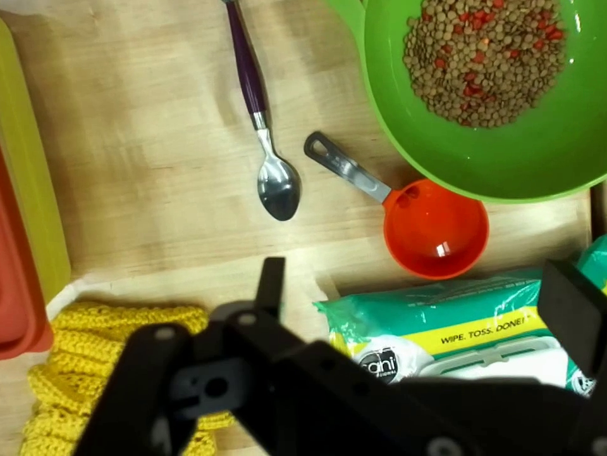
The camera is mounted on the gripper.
Input: Camera distance of the silver spoon at [279, 184]? Tell me briefly.
Output: About 36.1 cm from the camera.
Input: Please tell me the depth of the red-lidded yellow container at [29, 164] as seen from the camera. Tell me briefly.
Output: Somewhere near 33.5 cm.
Input: depth of the red measuring cup at [434, 230]
Tell me briefly.
Output: 36.0 cm from the camera.
Input: From the camera, how far is the yellow knitted cloth at [114, 322]? Tell me briefly.
Output: Roughly 39.5 cm.
Input: closer one? the green wipes pack at [469, 322] / the spot at [553, 163]
Tell me briefly.
Output: Closer: the spot at [553, 163]
Input: How far is the spot at [555, 249] from where the picture was taken? Tell me briefly.
Output: About 36.3 cm.
Input: Can you estimate how far the spot at [555, 249] is from the red measuring cup at [434, 230]? Tell me briefly.
Output: About 10.1 cm apart.
